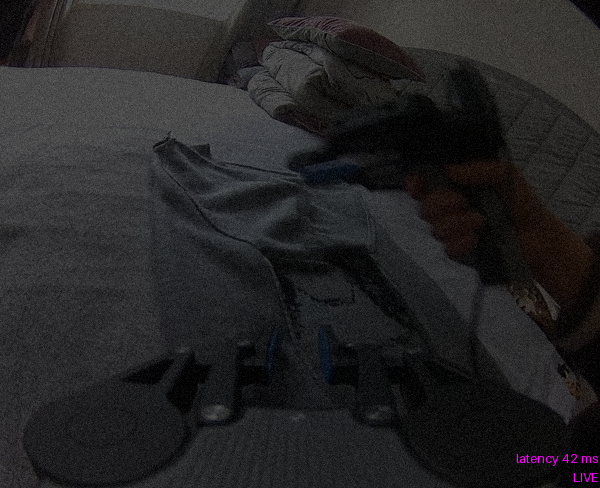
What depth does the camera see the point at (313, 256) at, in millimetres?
~253 mm.
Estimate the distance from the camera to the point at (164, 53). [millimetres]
~1594 mm.
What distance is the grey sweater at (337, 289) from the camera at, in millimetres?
~236 mm.
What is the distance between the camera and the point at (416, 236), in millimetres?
~458 mm.
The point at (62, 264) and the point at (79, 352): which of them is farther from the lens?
The point at (62, 264).
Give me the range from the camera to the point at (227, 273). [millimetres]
~191 mm.
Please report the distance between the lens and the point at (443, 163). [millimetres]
~187 mm.
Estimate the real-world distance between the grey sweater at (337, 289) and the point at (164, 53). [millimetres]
~2457 mm.
